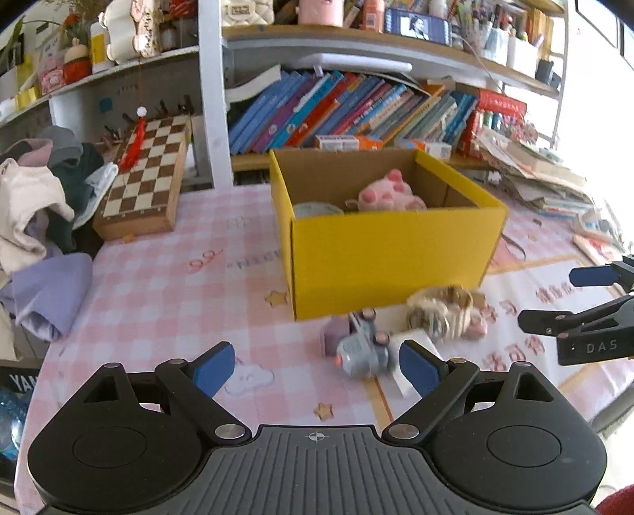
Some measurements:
Say which is nearer to the lens: the grey toy @ (363, 351) or the pink tabletop @ (151, 285). Use a full sentence.
Between the grey toy @ (363, 351) and the pink tabletop @ (151, 285), the lens is nearest to the grey toy.
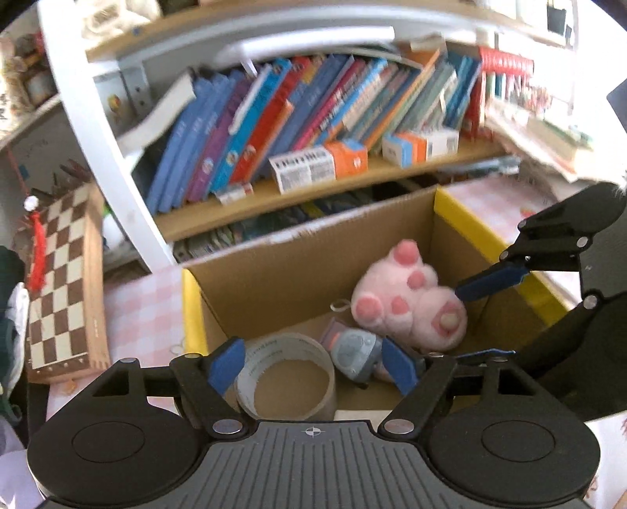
Say which is nearer to the lens: the point at (167, 249) or the grey toy car @ (352, 352). Use a full sentence.
Between the point at (167, 249) and the grey toy car @ (352, 352), the lens is nearest to the grey toy car @ (352, 352).
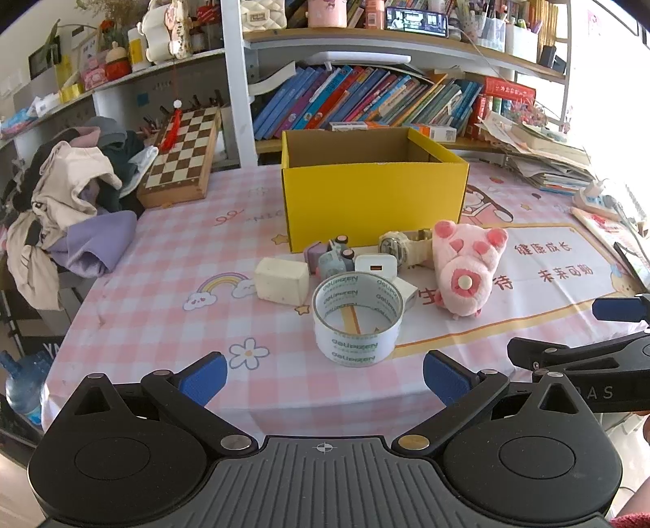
Say which is nearer to the lens: the point at (253, 226) or the tape roll @ (357, 318). Use a full sentence.
Between the point at (253, 226) and the tape roll @ (357, 318), the lens is nearest to the tape roll @ (357, 318).
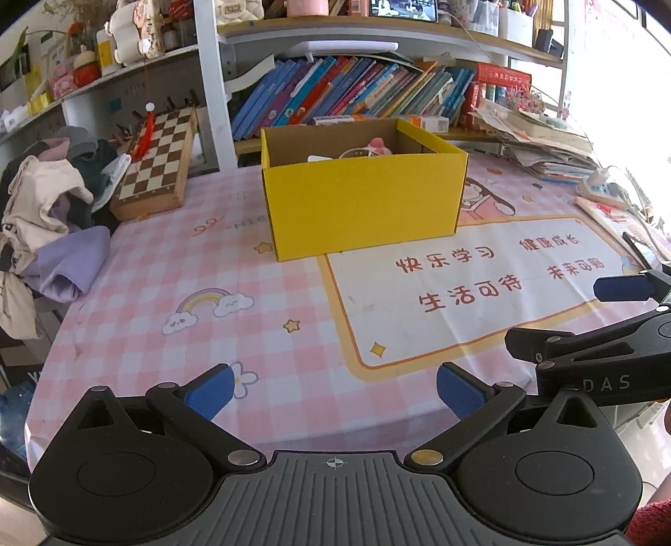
Say which is nearer to the lens: the yellow cardboard box @ (362, 205) or the pink toy @ (378, 146). Use a full sentence.
Between the yellow cardboard box @ (362, 205) and the pink toy @ (378, 146), the lens is nearest to the yellow cardboard box.
